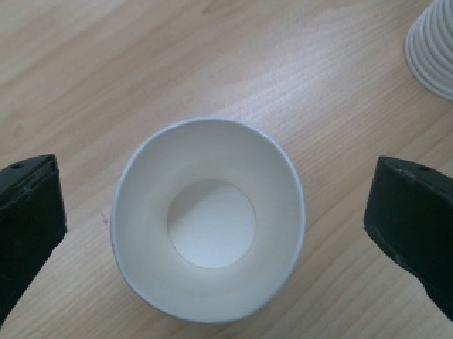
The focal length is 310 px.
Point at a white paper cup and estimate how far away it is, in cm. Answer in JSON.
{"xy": [208, 208], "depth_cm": 19.2}
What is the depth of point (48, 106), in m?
0.22
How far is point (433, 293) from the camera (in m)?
0.07
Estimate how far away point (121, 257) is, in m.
0.11
